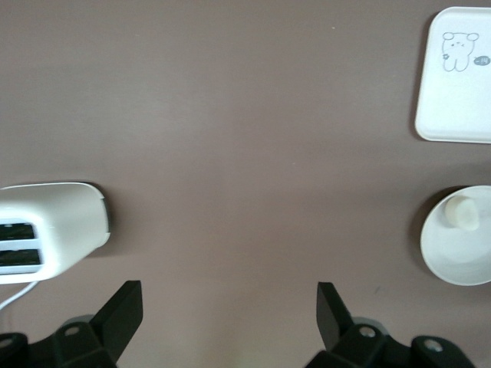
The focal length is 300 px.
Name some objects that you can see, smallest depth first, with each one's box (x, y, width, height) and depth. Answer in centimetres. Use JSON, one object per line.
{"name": "white rectangular tray", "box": [416, 7, 75, 136], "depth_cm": 52.2}
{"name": "white cylindrical object", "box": [445, 196, 34, 35], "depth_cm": 52.5}
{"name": "white bowl", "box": [420, 186, 71, 100], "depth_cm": 58.1}

